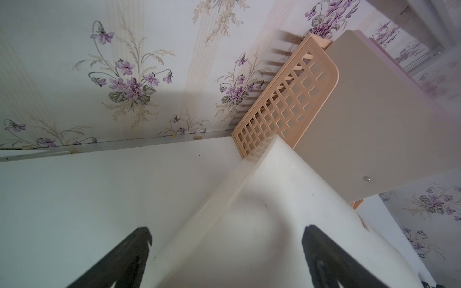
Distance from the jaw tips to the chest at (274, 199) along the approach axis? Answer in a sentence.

The remaining forward travel before the fingers are even with the chest at (274, 199) is 1.1 inches.

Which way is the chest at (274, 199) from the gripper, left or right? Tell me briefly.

The chest at (274, 199) lies to the gripper's right.

